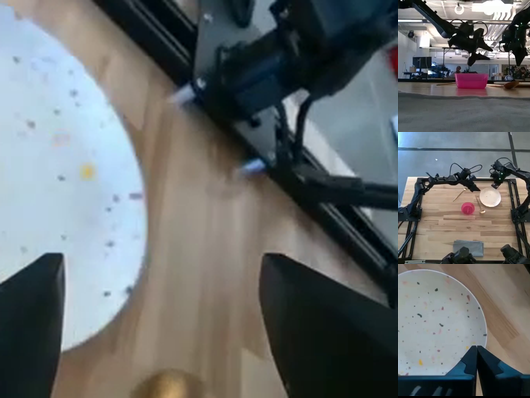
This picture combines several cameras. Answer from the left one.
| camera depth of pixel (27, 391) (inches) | 3 |
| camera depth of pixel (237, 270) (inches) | 17 |
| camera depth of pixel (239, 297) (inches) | 16 |
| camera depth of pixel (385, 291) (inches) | 27 |
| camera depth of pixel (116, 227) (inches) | 13 |
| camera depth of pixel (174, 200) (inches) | 16 |
